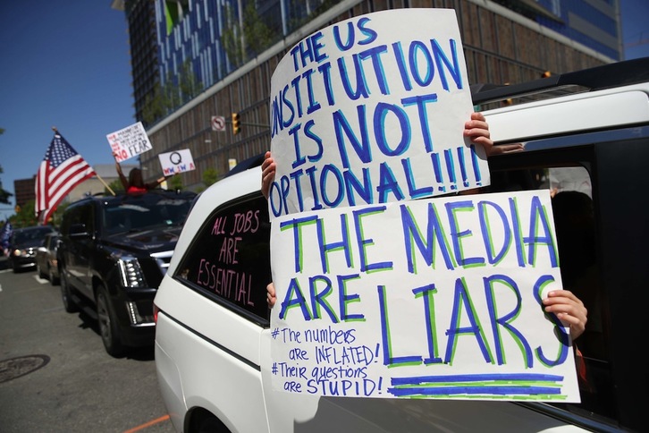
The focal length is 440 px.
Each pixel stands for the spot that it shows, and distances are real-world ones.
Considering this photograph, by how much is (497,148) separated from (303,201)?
2.04ft

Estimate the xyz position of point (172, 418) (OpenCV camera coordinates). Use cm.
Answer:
(-83, 110, 242)

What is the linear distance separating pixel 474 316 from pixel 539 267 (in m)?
0.20

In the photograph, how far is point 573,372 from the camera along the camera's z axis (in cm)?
106

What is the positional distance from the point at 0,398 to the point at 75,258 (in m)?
2.49

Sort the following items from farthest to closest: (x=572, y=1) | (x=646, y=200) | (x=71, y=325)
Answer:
(x=572, y=1), (x=71, y=325), (x=646, y=200)

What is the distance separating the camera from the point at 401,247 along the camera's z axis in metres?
1.22

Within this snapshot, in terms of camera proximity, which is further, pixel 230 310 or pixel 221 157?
pixel 221 157

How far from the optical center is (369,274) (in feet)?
4.09

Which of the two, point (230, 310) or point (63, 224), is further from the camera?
point (63, 224)

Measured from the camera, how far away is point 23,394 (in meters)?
4.55

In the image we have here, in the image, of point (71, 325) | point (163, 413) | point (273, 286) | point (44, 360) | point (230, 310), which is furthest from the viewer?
point (71, 325)

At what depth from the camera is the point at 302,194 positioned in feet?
4.75

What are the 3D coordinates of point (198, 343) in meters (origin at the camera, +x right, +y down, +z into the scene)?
(-0.61, 0.61, 2.12)

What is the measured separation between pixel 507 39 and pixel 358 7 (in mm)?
13635

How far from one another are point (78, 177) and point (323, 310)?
9044 mm

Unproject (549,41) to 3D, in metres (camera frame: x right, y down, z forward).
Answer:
(21.25, -16.52, 41.81)

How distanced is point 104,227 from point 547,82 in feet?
18.8

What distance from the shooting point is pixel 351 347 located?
1276mm

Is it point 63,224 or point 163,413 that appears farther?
point 63,224

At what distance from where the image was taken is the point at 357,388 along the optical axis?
49.8 inches

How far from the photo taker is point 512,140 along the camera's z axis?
131cm

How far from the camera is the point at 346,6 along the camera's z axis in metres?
31.9
